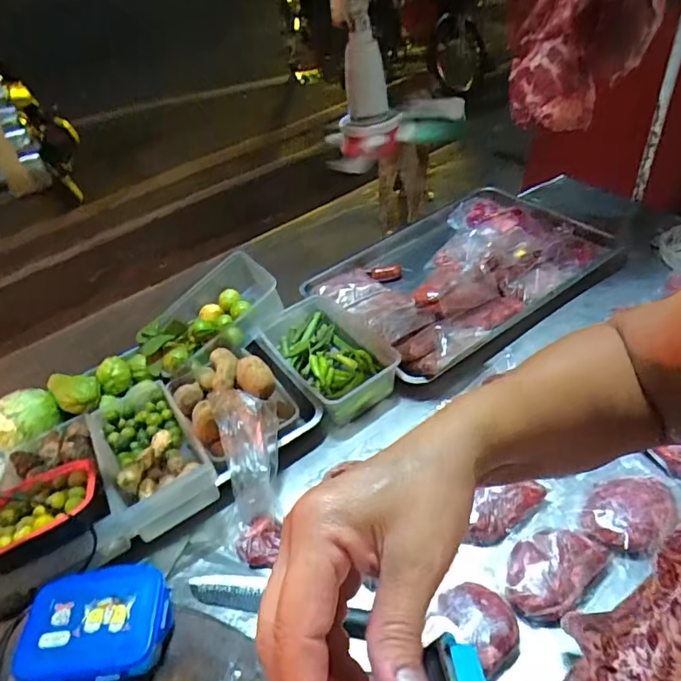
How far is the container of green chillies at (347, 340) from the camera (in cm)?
92.0
